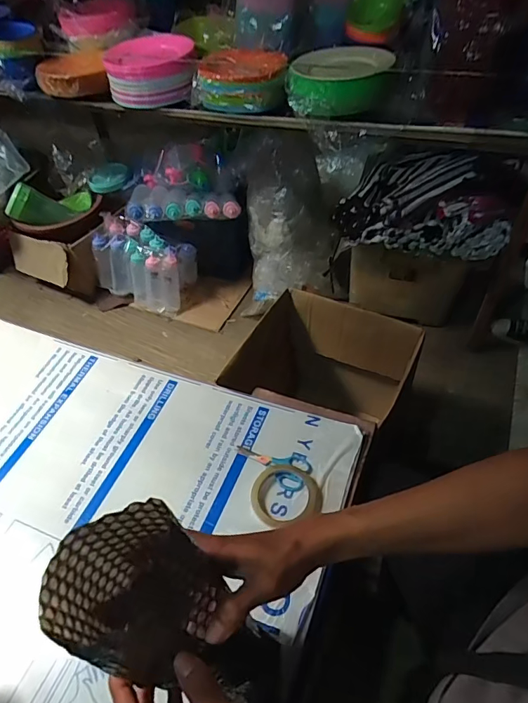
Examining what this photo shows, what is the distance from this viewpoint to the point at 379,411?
4.030 ft

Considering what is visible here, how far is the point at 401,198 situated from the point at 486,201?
0.202 metres

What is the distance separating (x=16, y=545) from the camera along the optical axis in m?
0.667

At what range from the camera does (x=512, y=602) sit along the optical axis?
0.455 meters

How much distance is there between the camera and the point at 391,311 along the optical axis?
1521mm

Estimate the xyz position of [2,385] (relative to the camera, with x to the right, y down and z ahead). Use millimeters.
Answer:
(-497, 65, 850)

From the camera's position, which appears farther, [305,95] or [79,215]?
[79,215]

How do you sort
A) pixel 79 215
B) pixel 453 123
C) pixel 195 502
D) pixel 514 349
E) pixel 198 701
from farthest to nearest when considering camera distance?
pixel 79 215
pixel 514 349
pixel 453 123
pixel 195 502
pixel 198 701

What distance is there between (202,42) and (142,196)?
46.6cm

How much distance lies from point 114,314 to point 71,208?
1.410 feet

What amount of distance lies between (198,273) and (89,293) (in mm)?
409

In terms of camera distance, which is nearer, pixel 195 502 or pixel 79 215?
pixel 195 502

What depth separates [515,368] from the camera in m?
1.402

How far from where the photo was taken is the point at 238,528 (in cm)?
64.4

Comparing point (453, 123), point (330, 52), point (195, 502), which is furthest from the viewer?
point (330, 52)

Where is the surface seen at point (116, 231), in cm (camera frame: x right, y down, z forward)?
(-51.8, -42.2, 156.8)

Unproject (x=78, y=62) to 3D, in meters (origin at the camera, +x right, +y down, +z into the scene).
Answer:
(-0.510, -0.793, 1.229)

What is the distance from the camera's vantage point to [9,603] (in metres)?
0.616

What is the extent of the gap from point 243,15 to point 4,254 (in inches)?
48.27

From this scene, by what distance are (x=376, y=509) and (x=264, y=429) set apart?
34.9cm

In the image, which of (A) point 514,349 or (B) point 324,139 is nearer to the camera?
(B) point 324,139

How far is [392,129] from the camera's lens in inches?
41.73

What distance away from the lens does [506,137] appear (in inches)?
39.38
